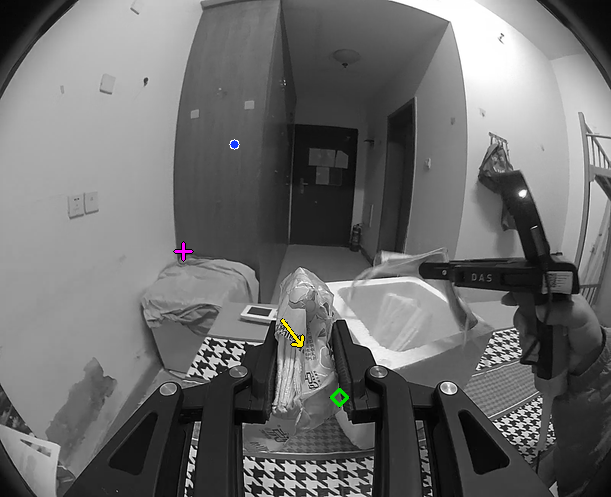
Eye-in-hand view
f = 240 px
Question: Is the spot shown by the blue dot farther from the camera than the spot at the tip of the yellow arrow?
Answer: yes

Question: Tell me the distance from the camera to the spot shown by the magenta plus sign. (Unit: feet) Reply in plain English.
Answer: The spot shown by the magenta plus sign is at a depth of 4.7 feet.

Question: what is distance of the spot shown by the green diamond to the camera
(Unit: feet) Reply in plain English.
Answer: Measured from the camera, the spot shown by the green diamond is 0.3 feet away.

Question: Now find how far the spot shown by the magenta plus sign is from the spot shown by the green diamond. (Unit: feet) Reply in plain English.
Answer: The 3D distance between the spot shown by the green diamond and the spot shown by the magenta plus sign comes to 5.3 feet.

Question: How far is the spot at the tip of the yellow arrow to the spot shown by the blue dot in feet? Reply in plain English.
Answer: From the spot at the tip of the yellow arrow to the spot shown by the blue dot it is 4.7 feet.

